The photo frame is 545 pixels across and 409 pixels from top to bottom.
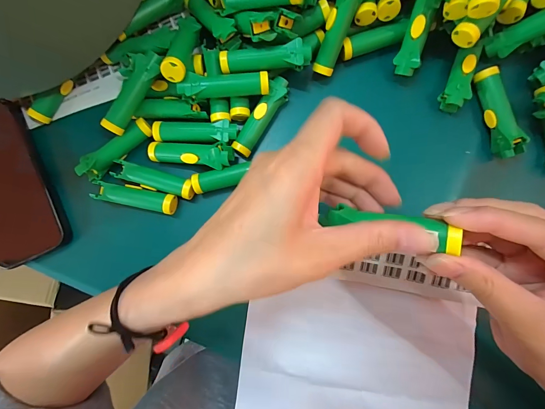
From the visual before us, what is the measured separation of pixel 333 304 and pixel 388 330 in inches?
2.18

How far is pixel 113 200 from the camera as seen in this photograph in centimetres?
27.6

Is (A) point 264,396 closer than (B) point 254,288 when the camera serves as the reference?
No

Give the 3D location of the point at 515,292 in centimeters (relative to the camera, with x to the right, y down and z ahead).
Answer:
(12.7, 4.6, 15.0)

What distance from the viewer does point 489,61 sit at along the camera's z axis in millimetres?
269

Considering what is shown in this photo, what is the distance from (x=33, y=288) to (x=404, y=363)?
2.861 ft

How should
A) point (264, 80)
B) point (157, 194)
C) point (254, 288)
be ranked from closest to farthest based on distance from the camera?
point (254, 288), point (264, 80), point (157, 194)

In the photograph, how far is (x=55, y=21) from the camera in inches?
8.71

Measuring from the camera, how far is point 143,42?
27.7cm

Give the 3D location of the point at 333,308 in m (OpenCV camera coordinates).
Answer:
(0.056, 0.097, 0.265)

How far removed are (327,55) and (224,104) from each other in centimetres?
10.6

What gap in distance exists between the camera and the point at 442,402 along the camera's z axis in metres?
0.26

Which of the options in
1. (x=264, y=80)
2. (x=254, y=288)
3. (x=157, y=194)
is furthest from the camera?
(x=157, y=194)

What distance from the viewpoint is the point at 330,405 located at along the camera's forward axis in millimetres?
265

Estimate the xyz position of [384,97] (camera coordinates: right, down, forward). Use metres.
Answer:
(0.113, -0.108, 0.288)

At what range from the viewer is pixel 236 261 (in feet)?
0.46

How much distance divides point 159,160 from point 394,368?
11.63 inches

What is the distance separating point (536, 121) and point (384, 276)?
20.3 centimetres

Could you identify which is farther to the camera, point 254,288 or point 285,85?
point 285,85

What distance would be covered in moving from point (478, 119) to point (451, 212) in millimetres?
174

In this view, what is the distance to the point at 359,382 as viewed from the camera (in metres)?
0.27

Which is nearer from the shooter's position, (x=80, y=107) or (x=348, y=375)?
(x=348, y=375)

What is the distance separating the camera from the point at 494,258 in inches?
7.05
